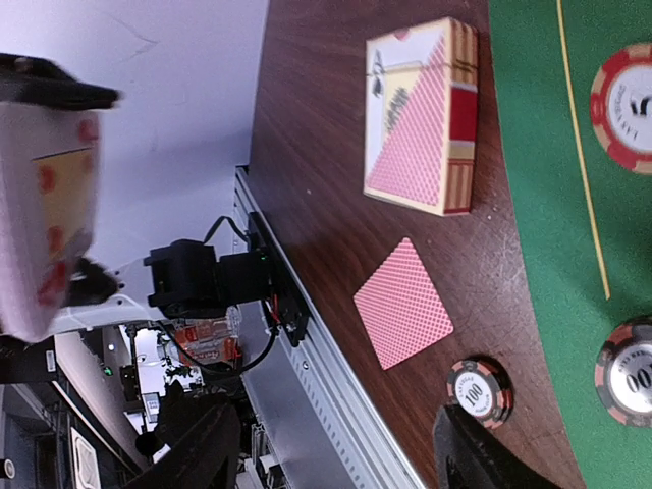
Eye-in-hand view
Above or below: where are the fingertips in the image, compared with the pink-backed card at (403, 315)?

below

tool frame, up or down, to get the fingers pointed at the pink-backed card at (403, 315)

down

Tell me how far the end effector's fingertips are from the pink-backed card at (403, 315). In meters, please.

0.133

